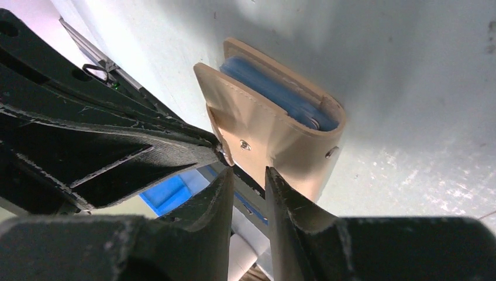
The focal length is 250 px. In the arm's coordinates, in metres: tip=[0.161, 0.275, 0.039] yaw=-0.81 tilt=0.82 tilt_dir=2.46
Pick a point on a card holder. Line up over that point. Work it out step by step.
Card holder: at (265, 140)
Spot straight below the gripper: (259, 162)
Gap right in the picture ≈ 0.004 m
Gap up in the picture ≈ 0.028 m
Picture right, in the arm's axes = (cos(yaw), sin(yaw)) = (cos(-0.81), sin(-0.81)) = (0.689, -0.724)
Picture up, in the arm's axes = (-sin(yaw), cos(yaw)) = (0.724, 0.689)
Move = gap right × picture right + gap up × picture up = 0.004 × (0.689, -0.724) + 0.028 × (0.724, 0.689) = (0.023, 0.016) m
Target = tip + move = (0.161, 0.275) + (0.023, 0.016) = (0.184, 0.291) m
Distance to move = √(0.023² + 0.016²) = 0.028 m
Lined up already (within 0.02 m)? 0.028 ≥ 0.02, so no
